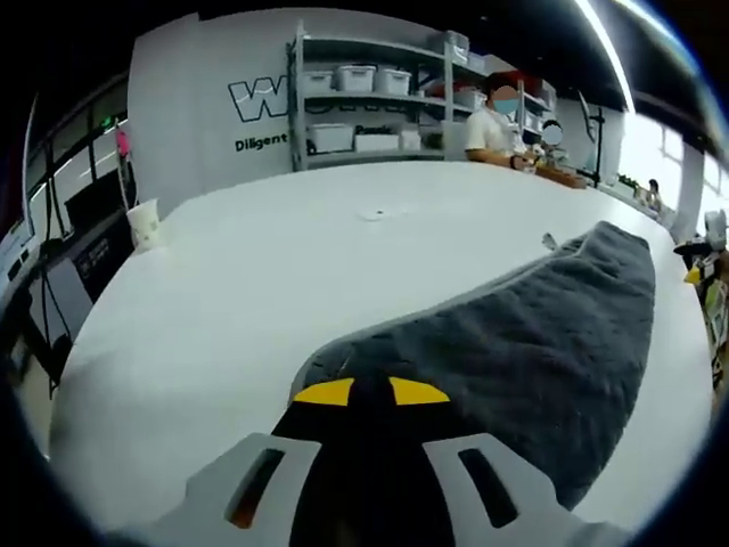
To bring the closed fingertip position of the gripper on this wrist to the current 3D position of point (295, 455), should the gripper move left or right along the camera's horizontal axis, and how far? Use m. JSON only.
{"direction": "left", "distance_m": 0.021}

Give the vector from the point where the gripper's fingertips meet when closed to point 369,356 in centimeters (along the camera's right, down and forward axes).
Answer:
(0.3, -0.4, 0.8)

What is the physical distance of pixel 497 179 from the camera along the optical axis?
0.709 meters

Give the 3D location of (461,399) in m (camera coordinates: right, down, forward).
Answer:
(0.049, 0.066, 0.108)

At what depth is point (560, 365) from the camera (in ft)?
0.368

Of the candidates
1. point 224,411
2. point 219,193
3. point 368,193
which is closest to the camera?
point 224,411

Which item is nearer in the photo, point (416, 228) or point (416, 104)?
point (416, 228)

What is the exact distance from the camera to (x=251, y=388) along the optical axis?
0.406ft

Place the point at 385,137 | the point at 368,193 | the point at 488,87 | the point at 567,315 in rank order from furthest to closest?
the point at 385,137, the point at 488,87, the point at 368,193, the point at 567,315

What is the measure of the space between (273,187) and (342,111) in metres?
2.165

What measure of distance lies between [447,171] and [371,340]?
2.632 ft

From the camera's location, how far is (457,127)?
137.3cm

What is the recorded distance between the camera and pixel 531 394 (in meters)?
0.101

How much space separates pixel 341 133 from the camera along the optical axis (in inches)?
77.05

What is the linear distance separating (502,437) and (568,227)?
17.79 inches

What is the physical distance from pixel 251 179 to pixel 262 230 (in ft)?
7.333

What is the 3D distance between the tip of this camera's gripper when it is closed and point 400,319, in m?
0.054

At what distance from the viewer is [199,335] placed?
15.8cm

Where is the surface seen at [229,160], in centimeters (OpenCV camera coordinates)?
(-137.1, -111.7, 189.4)

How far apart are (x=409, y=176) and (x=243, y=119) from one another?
2130 mm

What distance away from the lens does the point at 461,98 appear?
224.9 centimetres

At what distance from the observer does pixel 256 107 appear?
5.818ft

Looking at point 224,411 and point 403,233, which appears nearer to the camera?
point 224,411

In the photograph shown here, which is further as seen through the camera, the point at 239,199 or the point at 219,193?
the point at 219,193

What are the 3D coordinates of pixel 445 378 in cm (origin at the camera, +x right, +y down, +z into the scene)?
(4.3, 5.8, 12.0)

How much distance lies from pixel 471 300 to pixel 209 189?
2.536 m

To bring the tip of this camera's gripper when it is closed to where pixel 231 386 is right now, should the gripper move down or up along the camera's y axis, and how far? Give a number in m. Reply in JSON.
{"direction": "down", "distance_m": 0.021}
